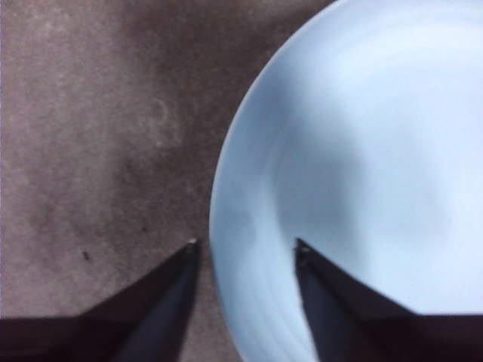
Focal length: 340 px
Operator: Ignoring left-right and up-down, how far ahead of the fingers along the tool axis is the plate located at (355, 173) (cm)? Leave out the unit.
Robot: 3.4
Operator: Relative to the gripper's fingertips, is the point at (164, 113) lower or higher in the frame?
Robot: higher
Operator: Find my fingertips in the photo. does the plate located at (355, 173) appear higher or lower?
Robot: higher
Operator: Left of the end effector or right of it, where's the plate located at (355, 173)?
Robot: right
